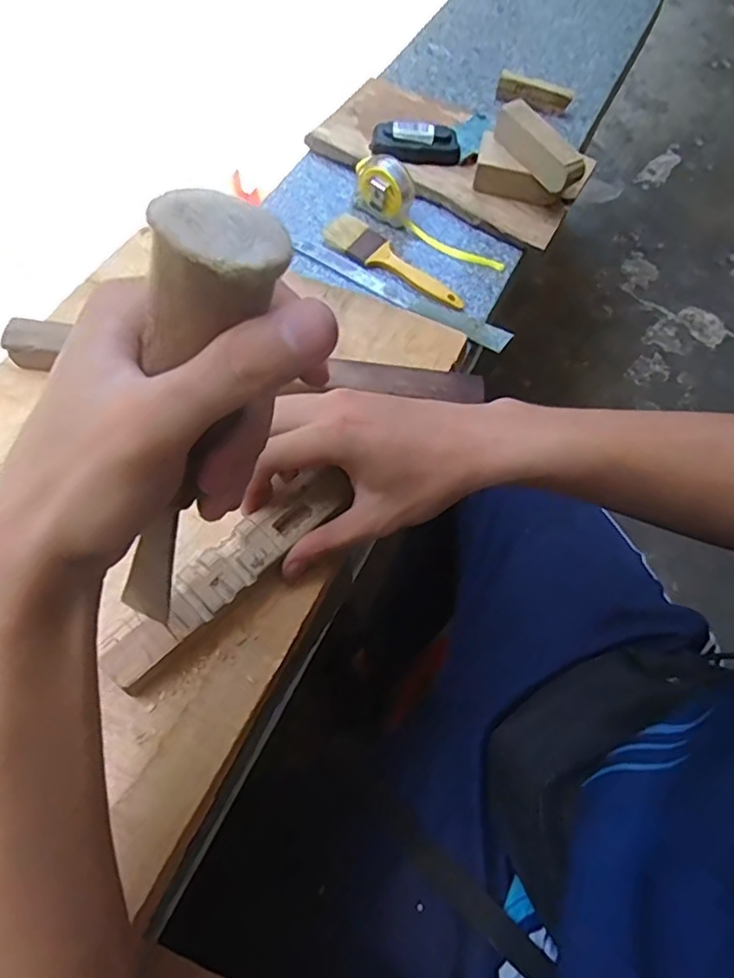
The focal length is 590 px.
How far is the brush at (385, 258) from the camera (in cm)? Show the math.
Opposite edges: (328, 224), (463, 304)
True size across the view: about 17.5 cm
Size in the image = sqrt((463 - 328)^2 + (304 - 224)^2) = 157 px
Depth = focal length * true size / size in the image = 590 * 17.5 / 157 = 65.8 cm
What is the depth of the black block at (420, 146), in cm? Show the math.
Opposite edges: (370, 141), (460, 147)
True size across the view: about 11.0 cm
Size in the image = sqrt((460 - 370)^2 + (147 - 141)^2) = 90 px
Depth = focal length * true size / size in the image = 590 * 11.0 / 90 = 72.1 cm
